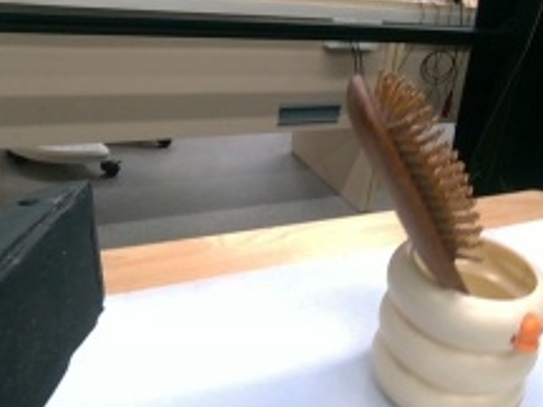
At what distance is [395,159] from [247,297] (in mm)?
224

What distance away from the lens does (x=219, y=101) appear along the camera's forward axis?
1.545 meters

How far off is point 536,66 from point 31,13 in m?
1.232

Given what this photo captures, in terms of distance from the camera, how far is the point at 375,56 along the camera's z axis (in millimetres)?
1647

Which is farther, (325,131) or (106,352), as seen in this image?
(325,131)

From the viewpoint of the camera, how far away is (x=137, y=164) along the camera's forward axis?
2096 millimetres

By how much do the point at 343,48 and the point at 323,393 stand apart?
1370mm

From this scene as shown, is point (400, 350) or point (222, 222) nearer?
point (400, 350)

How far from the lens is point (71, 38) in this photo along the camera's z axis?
51.50 inches

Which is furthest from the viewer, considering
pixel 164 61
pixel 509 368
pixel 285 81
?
pixel 285 81

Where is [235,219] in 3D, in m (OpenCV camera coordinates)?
(-0.115, 0.051, 1.802)

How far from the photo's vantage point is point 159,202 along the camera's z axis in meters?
1.868

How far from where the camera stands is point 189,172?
2.080 meters

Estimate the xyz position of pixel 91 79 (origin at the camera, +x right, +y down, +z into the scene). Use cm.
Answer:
(-44.9, -31.4, 137.8)

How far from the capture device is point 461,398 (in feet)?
1.092

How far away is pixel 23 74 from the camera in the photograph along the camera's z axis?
4.303 ft

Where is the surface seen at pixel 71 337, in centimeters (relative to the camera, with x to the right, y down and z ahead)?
(-3.0, 2.0, 8.6)

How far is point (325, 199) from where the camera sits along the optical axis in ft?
6.538

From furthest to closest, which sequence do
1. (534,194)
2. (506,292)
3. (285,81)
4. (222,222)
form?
1. (222,222)
2. (285,81)
3. (534,194)
4. (506,292)

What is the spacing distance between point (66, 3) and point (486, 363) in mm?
1222

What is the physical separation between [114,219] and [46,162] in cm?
41.0

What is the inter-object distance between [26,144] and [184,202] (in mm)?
598

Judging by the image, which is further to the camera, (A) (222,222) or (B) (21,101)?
(A) (222,222)
